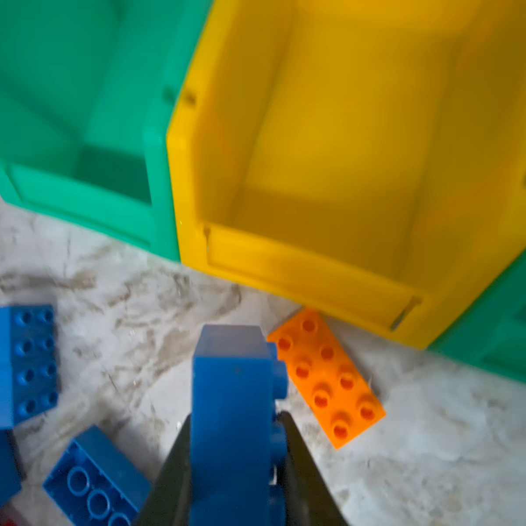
width across the orange brick at (x=325, y=378):
3.2 centimeters.
straight-line distance the blue brick at (x=229, y=387) to the orange brick at (x=325, y=378):
10.4 centimeters.
closer one (the blue brick at (x=229, y=387), the orange brick at (x=325, y=378)):
The blue brick.
